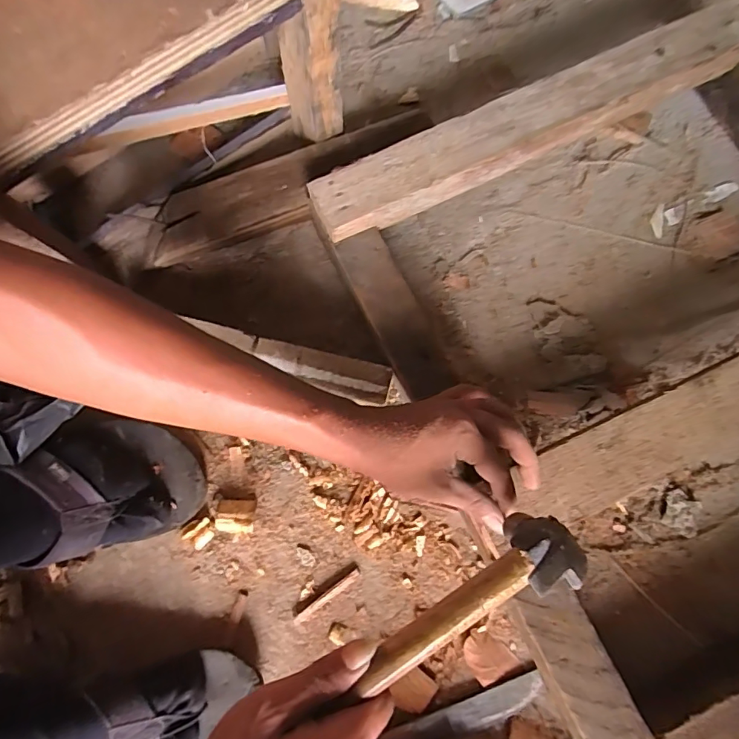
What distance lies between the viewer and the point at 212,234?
0.47 m

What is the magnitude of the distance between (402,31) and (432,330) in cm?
40.3

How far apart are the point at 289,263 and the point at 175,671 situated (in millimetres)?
390

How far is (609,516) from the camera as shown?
45.4 centimetres

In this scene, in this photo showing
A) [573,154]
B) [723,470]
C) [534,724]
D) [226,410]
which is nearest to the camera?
[226,410]

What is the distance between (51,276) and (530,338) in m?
0.41

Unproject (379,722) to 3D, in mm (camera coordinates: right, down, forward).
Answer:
(6, 199, 270)

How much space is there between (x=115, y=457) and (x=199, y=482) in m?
0.08

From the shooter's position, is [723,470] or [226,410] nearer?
[226,410]

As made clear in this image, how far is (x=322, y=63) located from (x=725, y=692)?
1.950ft

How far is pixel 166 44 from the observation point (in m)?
0.31

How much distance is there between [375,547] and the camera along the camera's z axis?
0.45m

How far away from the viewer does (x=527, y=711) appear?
0.42 meters

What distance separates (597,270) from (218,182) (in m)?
0.41

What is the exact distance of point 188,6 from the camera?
31.3cm

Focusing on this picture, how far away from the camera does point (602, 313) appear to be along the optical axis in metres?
0.50

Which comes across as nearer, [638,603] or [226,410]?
[226,410]

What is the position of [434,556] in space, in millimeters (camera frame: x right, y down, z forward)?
(60, 172, 445)

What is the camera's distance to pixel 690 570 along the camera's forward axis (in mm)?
445

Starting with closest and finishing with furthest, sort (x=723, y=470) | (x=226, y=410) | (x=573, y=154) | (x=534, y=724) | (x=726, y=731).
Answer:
(x=226, y=410)
(x=726, y=731)
(x=534, y=724)
(x=723, y=470)
(x=573, y=154)

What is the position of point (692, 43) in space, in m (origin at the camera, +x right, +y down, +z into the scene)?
(0.316, -0.319, 0.478)

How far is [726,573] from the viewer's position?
0.44 metres

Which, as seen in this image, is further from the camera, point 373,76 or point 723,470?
point 373,76
